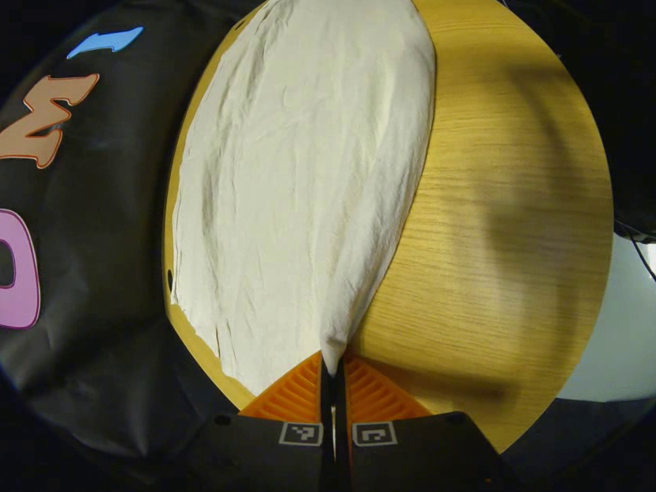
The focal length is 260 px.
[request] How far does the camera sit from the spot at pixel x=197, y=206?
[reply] about 12.0 inches
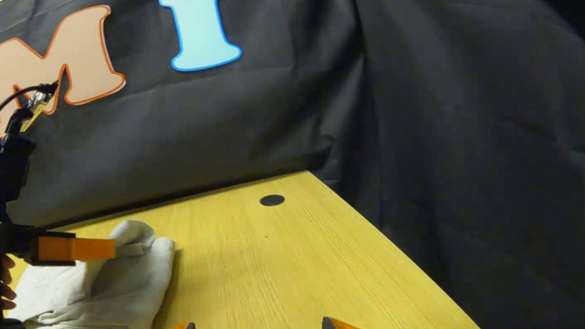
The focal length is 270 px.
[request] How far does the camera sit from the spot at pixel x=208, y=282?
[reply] about 13.4 inches
